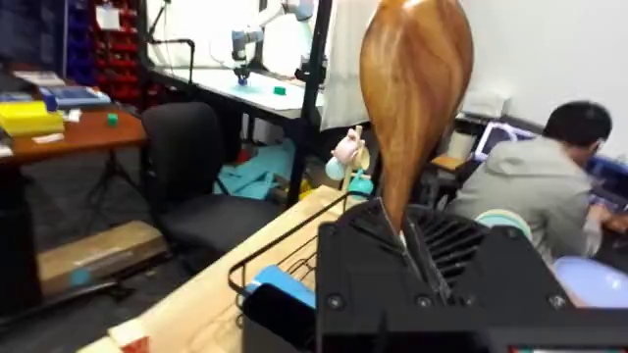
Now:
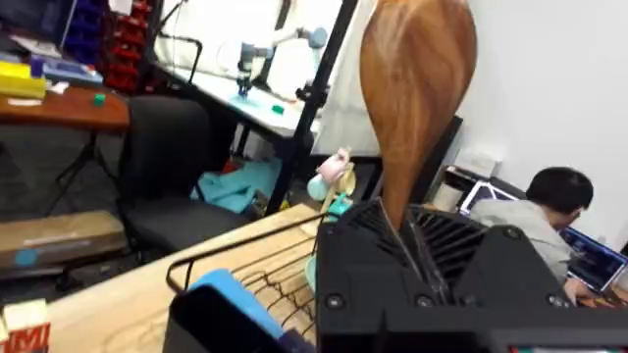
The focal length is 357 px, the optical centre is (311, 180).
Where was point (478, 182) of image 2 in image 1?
[489, 124]
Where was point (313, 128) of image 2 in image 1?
[318, 103]
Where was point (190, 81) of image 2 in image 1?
[191, 81]
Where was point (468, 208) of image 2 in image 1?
[484, 152]
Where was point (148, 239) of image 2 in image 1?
[186, 241]
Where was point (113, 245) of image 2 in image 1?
[154, 251]
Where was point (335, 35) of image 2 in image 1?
[322, 6]
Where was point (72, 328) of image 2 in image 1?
[160, 335]
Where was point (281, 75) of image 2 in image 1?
[275, 54]
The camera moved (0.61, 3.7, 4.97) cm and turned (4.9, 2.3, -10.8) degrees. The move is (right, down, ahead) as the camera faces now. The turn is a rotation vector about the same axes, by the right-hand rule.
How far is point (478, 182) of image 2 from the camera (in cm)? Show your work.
Same point in image 1: (489, 124)
Lens distortion: small
With the camera's turn undone = (489, 124) rotated by (-4.9, -2.3, 10.8) degrees = (475, 188)
Parallax in y = 188 - 182 = 6 px, too small to triangulate
Estimated depth ≈ 202.6 cm
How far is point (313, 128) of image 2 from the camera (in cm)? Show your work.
Same point in image 1: (318, 103)
Lens distortion: small
With the camera's turn undone = (318, 103) rotated by (-4.9, -2.3, 10.8) degrees = (315, 136)
Parallax in y = 136 - 128 = 8 px, too small to triangulate
Estimated depth ≈ 195.2 cm
